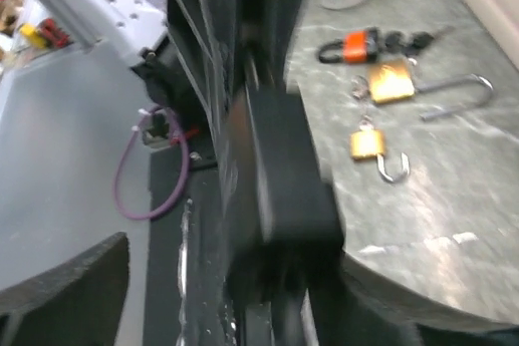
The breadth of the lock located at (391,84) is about 50mm.
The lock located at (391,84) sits 484mm from the camera.
